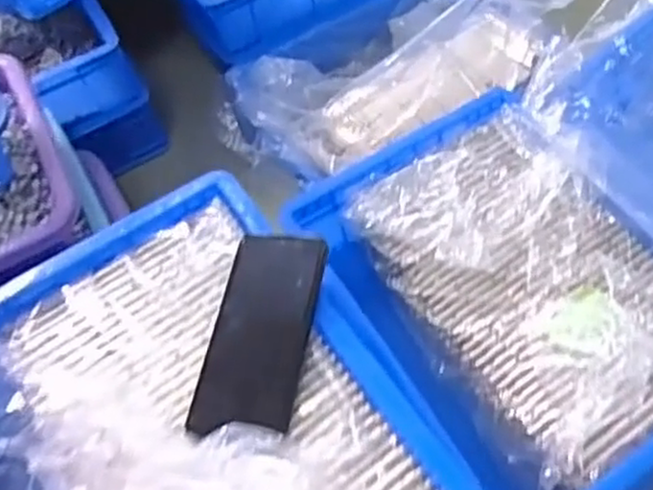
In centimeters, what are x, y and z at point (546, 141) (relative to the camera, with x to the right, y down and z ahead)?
(24.3, -11.4, 75.1)

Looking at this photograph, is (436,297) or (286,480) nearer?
(286,480)

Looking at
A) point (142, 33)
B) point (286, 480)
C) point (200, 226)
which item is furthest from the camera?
point (142, 33)

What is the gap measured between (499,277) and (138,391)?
1.128 feet

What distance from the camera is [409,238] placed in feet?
2.37

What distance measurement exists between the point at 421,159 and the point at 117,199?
0.45 meters

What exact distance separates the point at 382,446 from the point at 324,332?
0.326ft

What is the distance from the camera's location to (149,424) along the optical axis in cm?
54.5

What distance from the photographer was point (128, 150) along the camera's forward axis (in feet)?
3.45

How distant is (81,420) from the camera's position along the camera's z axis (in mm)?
515

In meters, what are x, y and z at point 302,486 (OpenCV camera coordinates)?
(-0.014, 0.161, 0.494)

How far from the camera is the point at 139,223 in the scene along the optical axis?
0.65m

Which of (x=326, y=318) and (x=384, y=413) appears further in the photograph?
(x=326, y=318)

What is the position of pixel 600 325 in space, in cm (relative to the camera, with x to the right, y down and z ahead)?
(24.2, 7.2, 60.3)

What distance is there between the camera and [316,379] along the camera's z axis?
1.780 ft

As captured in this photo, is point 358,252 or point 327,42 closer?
point 358,252

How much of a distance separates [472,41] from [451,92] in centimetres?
7.0

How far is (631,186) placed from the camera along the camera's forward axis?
68.4 cm

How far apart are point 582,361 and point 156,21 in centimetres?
94.0

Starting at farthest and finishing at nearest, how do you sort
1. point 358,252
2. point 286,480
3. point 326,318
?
point 358,252 > point 326,318 > point 286,480

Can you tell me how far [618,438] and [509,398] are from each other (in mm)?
99

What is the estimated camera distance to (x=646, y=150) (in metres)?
0.77

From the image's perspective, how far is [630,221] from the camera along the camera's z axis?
26.39 inches
